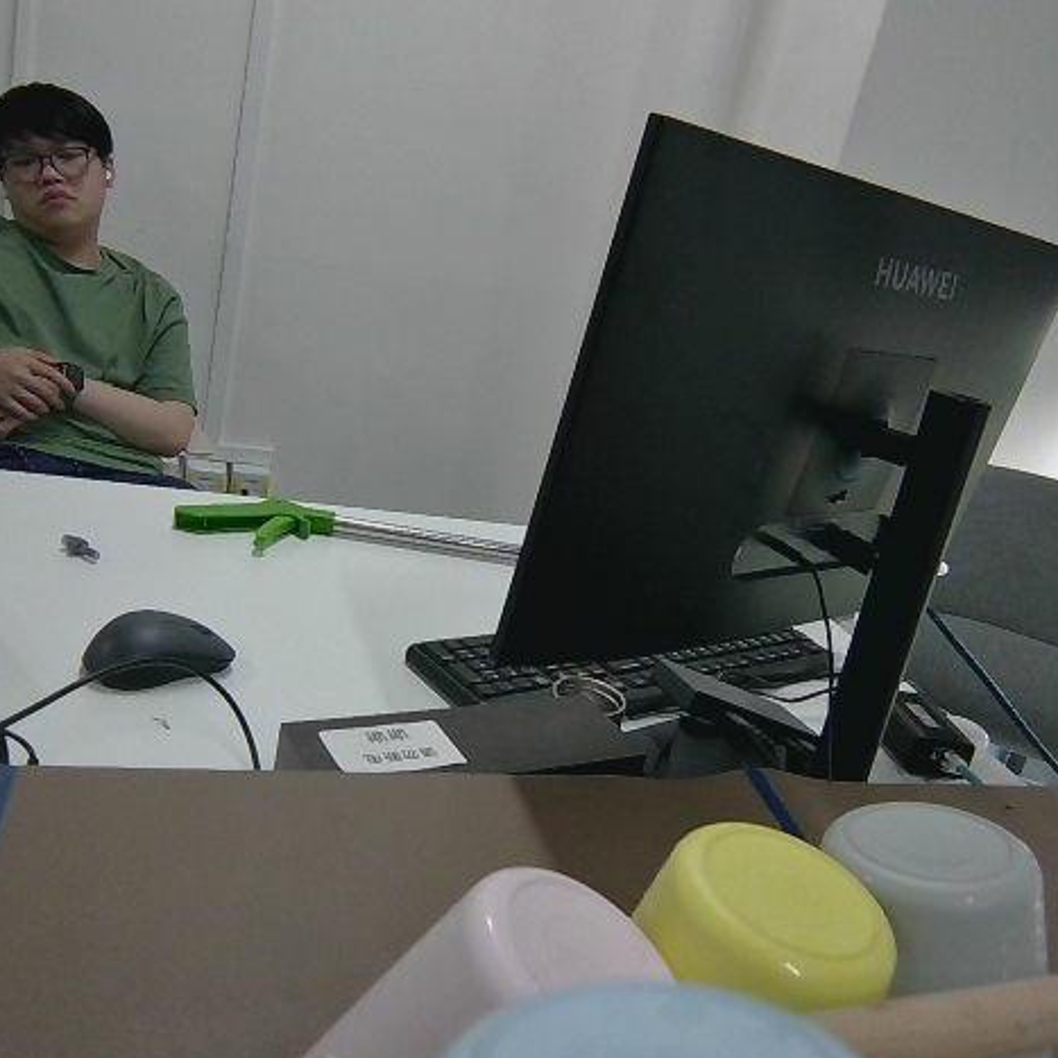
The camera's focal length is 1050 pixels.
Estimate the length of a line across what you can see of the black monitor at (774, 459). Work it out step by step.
Actual size ≈ 31.2 cm
Opposite edges: (715, 639), (866, 181)
Apparent size = sqrt((866 - 715)^2 + (639 - 181)^2) = 482 px
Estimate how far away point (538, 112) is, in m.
2.31
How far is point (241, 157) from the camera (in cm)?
215.2
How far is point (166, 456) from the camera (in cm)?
174.5
